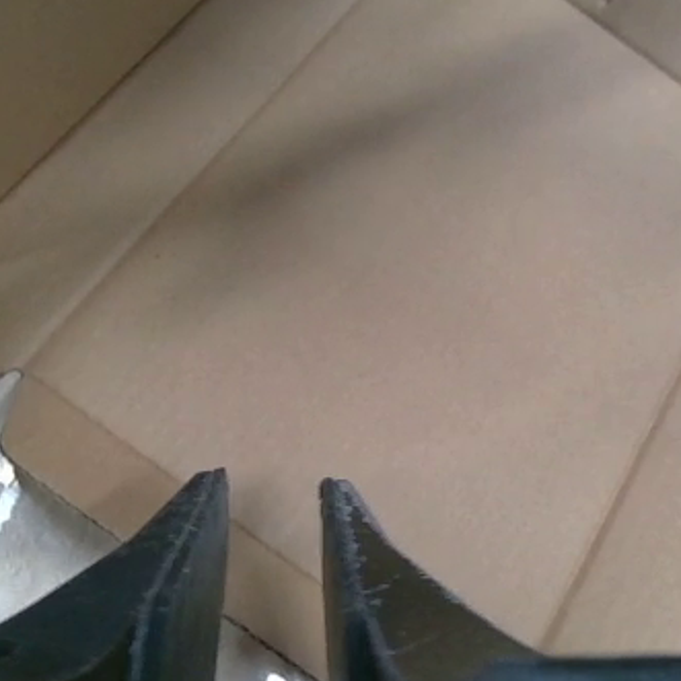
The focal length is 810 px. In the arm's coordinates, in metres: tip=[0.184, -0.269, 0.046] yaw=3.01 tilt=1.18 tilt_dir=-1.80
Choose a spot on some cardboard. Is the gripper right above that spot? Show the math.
Cardboard: pixel (311, 173)
Spot straight below the gripper: (243, 520)
Offset right in the image: about 0.014 m
Offset up in the image: about 0.090 m
Image right, in the arm's axes = (cos(yaw), sin(yaw)) = (cos(3.01), sin(3.01)) = (-0.991, 0.131)
Image up, in the arm's axes = (-sin(yaw), cos(yaw)) = (-0.131, -0.991)
Move = offset right * image right + offset up * image up = 0.014 * (-0.991, 0.131) + 0.090 * (-0.131, -0.991) = (-0.026, -0.087) m
Target = tip + move = (0.184, -0.269) + (-0.026, -0.087) = (0.158, -0.356) m
Distance to move = sqrt((-0.026)^2 + (-0.087)^2) = 0.091 m
Lined up (within 0.02 m)? 0.091 >= 0.02, so no
